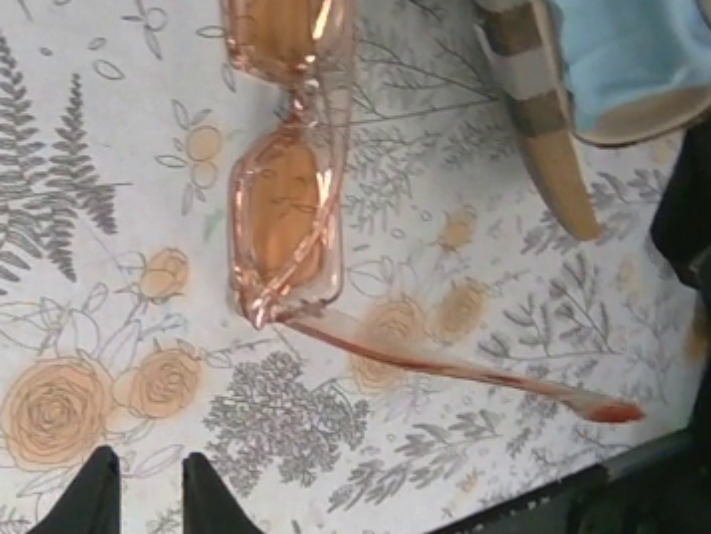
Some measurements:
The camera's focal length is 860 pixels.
**Question:** I need to know which is nearer the camera, the spot at pixel (576, 331) or the sunglasses seen at (297, 112).
**Answer:** sunglasses seen at (297, 112)

**Question:** Is the spot at pixel (706, 433) nearer than 200 mm to the camera or not?
**Answer:** No.

**Question:** I wonder if the spot at pixel (196, 226) is further away from the camera than the spot at pixel (411, 192).
**Answer:** No.

**Question:** How far away does the spot at pixel (289, 246) sit from the point where this was shot in millimeters?
**Answer:** 312

**Question:** Give the depth of the spot at pixel (76, 90) relative to the camera. Give it in millimeters.
**Answer:** 241

